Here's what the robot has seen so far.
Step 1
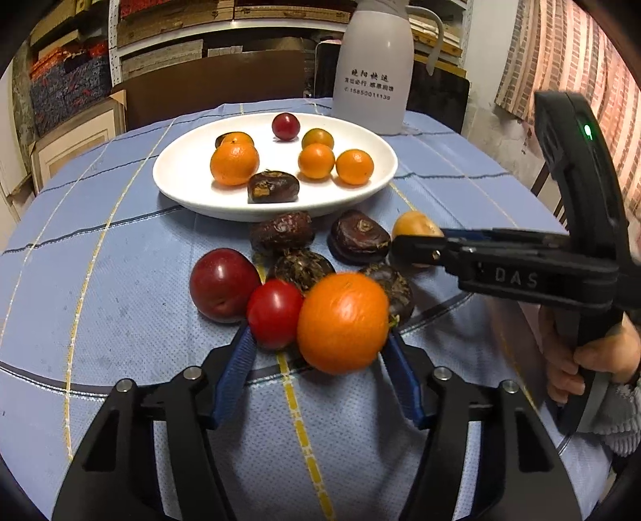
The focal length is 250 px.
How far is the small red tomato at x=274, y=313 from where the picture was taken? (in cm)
10.6
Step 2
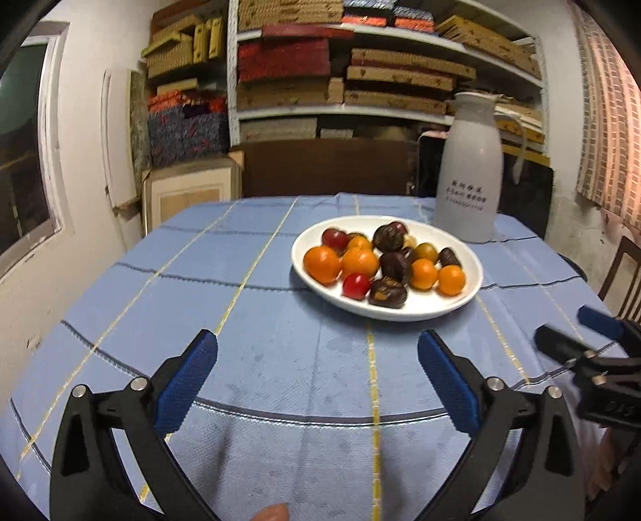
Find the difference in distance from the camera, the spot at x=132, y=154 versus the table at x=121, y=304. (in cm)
77.1
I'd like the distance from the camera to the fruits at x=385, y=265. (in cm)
28.1
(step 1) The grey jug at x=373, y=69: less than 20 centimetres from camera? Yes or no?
no
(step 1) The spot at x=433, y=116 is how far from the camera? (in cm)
114.6
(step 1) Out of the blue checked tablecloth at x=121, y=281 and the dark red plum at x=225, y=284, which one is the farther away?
blue checked tablecloth
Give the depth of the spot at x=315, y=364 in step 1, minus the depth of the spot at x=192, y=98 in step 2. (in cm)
-106.6
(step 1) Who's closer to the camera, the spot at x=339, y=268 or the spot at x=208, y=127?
spot at x=339, y=268
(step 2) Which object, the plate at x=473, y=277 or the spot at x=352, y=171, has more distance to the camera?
spot at x=352, y=171
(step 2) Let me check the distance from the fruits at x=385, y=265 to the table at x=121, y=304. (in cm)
36.2
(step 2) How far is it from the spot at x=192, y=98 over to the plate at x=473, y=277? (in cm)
171.1
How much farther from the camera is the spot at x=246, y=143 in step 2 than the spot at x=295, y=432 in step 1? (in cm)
100.9
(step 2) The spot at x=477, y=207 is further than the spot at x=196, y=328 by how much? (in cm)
14.1
